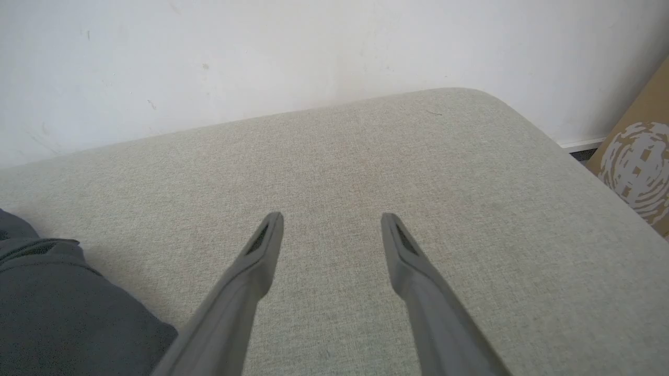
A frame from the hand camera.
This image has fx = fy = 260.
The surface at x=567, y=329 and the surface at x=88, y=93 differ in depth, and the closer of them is the surface at x=567, y=329.
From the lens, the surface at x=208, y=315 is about 65 millimeters away.
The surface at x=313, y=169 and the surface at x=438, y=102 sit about 221 millimeters from each other.
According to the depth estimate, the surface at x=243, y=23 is 394 millimeters from the camera.
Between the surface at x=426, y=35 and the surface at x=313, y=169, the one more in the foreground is the surface at x=313, y=169.
